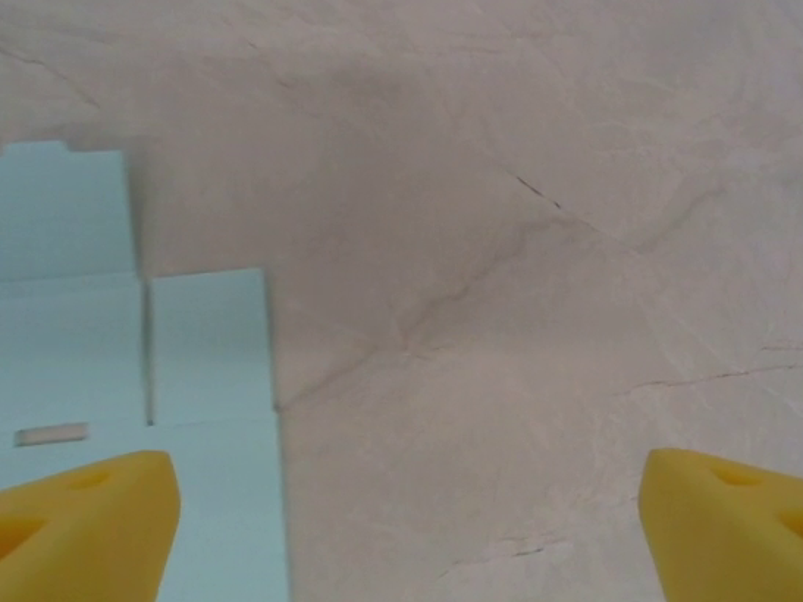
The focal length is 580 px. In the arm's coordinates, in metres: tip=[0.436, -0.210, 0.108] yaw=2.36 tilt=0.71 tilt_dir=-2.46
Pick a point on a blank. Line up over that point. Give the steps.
Blank: at (44, 335)
Spot straight below the gripper: (378, 449)
Error right in the image ≈ -0.102 m
Error up in the image ≈ 0.034 m
Image right, in the arm's axes = (cos(yaw), sin(yaw)) = (cos(2.36), sin(2.36)) = (-0.710, 0.704)
Image up, in the arm's axes = (-sin(yaw), cos(yaw)) = (-0.704, -0.710)
Move = error right × image right + error up × image up = -0.102 × (-0.710, 0.704) + 0.034 × (-0.704, -0.710) = (0.048, -0.096) m
Goal = tip + move = (0.436, -0.210) + (0.048, -0.096) = (0.484, -0.306) m
Length of the move = √(0.048² + (-0.096)²) = 0.107 m
Lined up before the move (within 0.02 m)? 0.107 ≥ 0.02, so no
